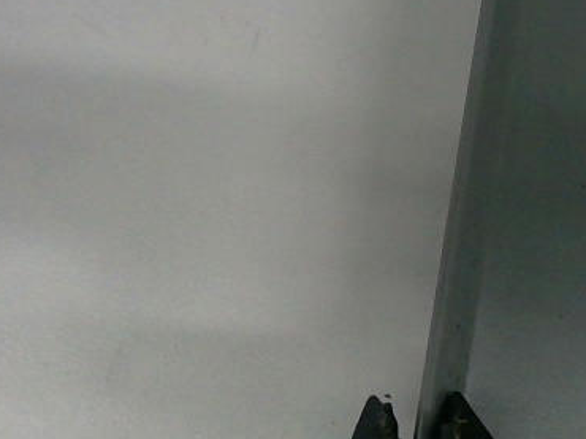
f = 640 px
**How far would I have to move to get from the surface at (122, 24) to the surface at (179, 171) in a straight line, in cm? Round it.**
4 cm.

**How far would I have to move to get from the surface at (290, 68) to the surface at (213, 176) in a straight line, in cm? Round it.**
3 cm.

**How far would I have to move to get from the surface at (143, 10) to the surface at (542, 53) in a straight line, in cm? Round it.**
9 cm.

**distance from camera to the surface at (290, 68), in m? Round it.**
0.15 m.

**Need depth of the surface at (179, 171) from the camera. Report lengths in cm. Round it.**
14 cm.

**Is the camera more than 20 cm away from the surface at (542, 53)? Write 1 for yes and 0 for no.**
0

